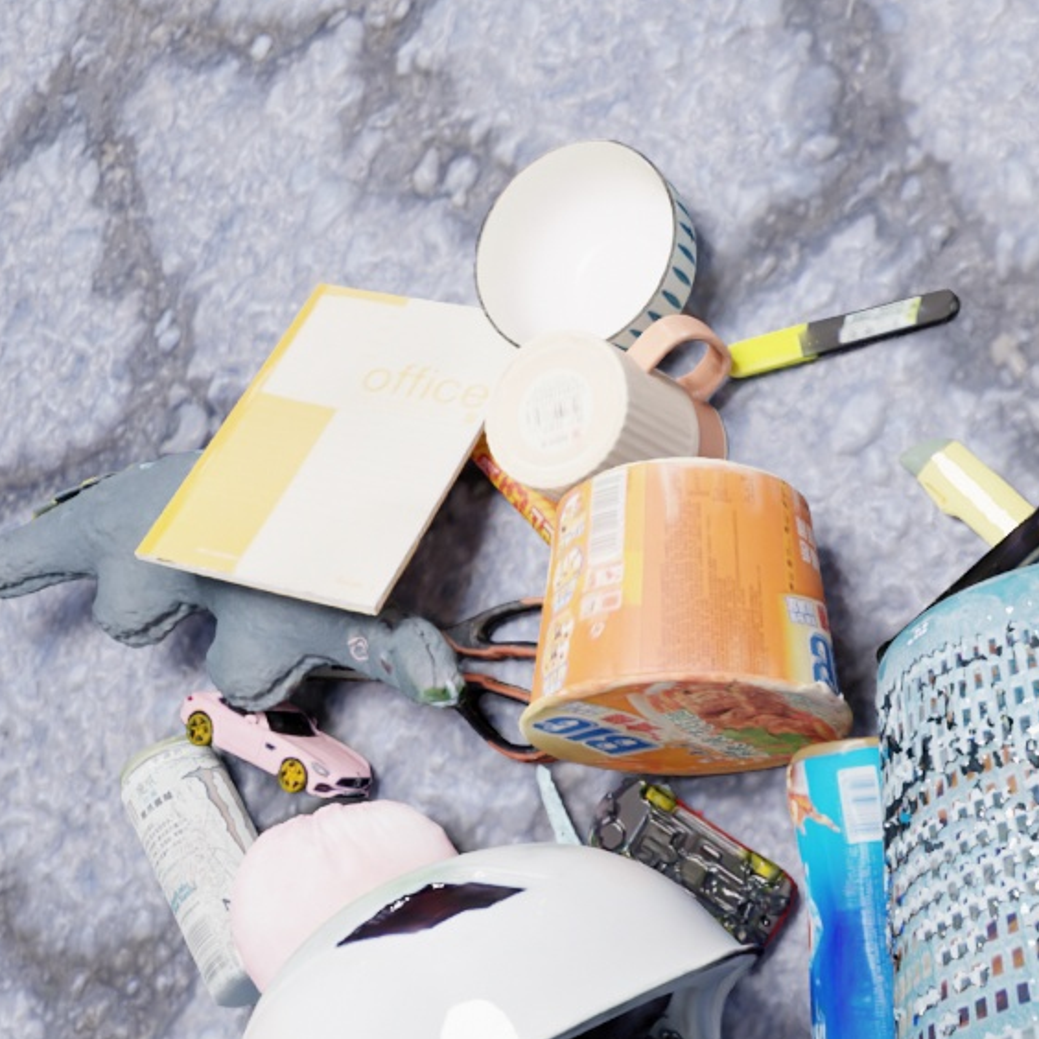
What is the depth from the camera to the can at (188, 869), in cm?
92.7
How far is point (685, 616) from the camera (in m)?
0.727
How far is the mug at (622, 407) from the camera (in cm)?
83.2
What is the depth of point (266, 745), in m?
0.908
